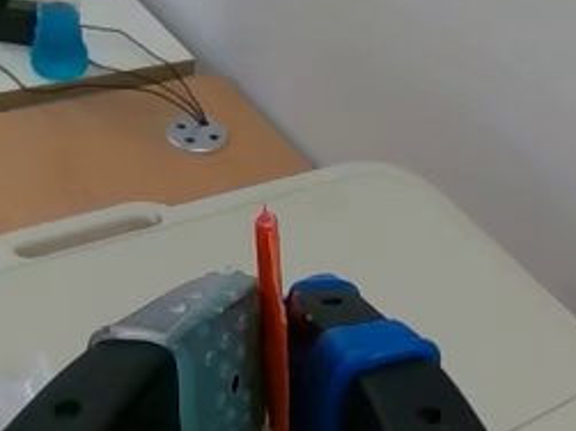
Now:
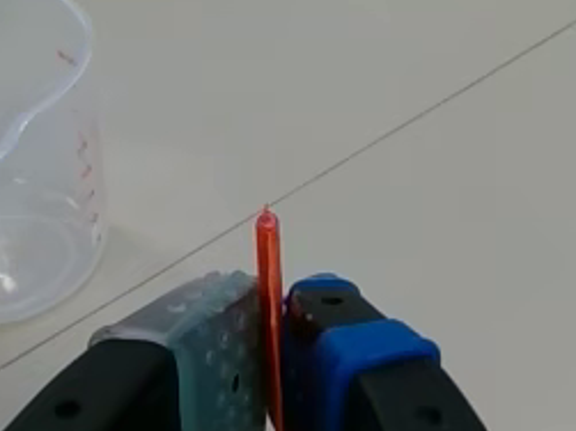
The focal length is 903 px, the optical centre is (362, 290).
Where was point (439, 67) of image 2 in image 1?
out of view
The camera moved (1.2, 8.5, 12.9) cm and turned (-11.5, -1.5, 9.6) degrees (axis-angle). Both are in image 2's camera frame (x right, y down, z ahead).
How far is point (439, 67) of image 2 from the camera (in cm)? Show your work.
Match in image 1: out of view, so can't triangulate
Depth by eye ≈ 41.2 cm
